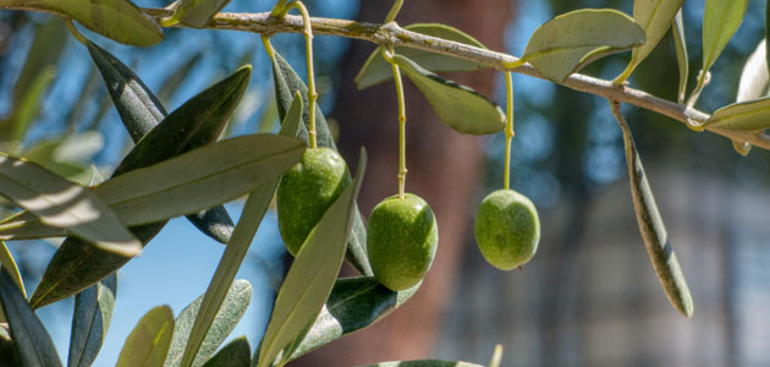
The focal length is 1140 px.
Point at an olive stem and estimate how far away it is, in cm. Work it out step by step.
Location: (400, 121)
Edges: (391, 50), (405, 196)
Apparent size = sqrt((405 - 391)**2 + (196 - 50)**2) = 147 px
Real size ~ 3.0 cm
Depth = focal length * real size / apparent size = 1140 * 3.0 / 147 = 23.3 cm
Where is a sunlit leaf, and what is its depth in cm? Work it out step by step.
Location: (324, 140)
Edges: (275, 51), (370, 274)
Apparent size = sqrt((370 - 275)**2 + (274 - 51)**2) = 242 px
Real size ~ 5.3 cm
Depth = focal length * real size / apparent size = 1140 * 5.3 / 242 = 25.0 cm
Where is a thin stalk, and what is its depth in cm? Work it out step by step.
Location: (509, 131)
Edges: (506, 189), (510, 72)
Apparent size = sqrt((510 - 506)**2 + (189 - 72)**2) = 117 px
Real size ~ 2.7 cm
Depth = focal length * real size / apparent size = 1140 * 2.7 / 117 = 26.3 cm
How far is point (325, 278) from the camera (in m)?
0.198
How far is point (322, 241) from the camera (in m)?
0.197
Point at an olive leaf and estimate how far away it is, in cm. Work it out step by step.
Location: (102, 264)
Edges: (40, 306), (241, 69)
Apparent size = sqrt((241 - 40)**2 + (306 - 69)**2) = 311 px
Real size ~ 6.1 cm
Depth = focal length * real size / apparent size = 1140 * 6.1 / 311 = 22.4 cm
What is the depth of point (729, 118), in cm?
24.9
